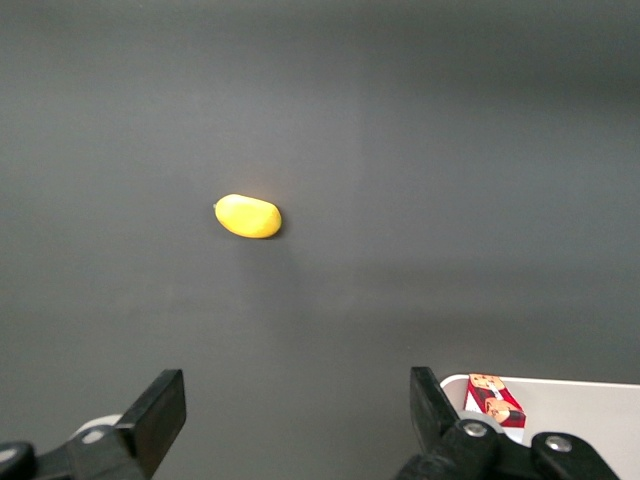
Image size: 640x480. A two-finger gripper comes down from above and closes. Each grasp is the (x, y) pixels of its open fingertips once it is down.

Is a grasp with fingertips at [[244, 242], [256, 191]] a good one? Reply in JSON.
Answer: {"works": true}

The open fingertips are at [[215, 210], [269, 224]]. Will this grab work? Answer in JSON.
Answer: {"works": false, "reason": "finger_hits_object"}

